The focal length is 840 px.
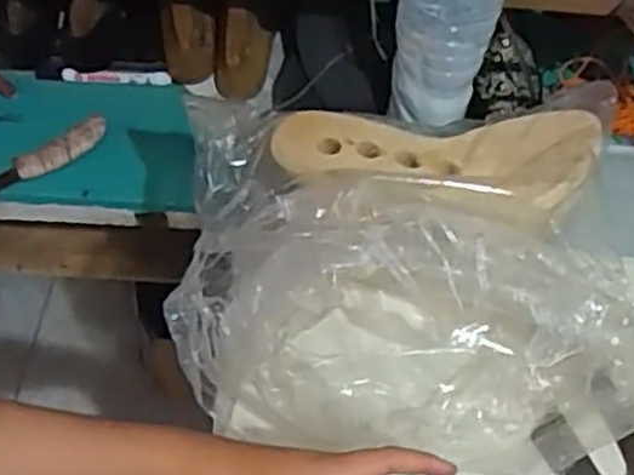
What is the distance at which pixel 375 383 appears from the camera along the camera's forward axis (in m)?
0.598

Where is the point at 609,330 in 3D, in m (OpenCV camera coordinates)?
(0.170, 0.054, 0.485)

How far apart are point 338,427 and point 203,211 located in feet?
0.578

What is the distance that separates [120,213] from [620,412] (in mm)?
535

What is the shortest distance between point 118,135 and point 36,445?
0.522 m

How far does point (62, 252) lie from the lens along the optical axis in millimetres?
1274

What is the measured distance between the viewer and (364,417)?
23.15 inches

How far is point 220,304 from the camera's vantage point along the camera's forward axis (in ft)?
1.626

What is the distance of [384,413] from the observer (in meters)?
0.589

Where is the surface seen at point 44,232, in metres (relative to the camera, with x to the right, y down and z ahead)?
(-0.412, -0.009, 1.272)

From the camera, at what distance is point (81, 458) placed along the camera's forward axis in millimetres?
443

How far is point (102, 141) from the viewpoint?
2.899 ft

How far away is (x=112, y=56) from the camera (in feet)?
3.079

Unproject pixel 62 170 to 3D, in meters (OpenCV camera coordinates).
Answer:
(-0.259, -0.069, 0.856)

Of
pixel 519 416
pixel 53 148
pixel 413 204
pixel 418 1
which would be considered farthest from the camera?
pixel 53 148

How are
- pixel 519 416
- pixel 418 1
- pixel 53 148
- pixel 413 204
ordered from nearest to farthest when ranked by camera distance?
1. pixel 413 204
2. pixel 519 416
3. pixel 418 1
4. pixel 53 148

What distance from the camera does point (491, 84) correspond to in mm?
903

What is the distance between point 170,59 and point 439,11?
349 mm

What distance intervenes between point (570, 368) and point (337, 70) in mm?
407

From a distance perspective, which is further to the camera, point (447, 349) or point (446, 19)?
point (446, 19)

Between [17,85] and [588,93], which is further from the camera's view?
[17,85]

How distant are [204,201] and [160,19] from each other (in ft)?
1.347

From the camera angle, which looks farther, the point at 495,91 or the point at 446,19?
the point at 495,91
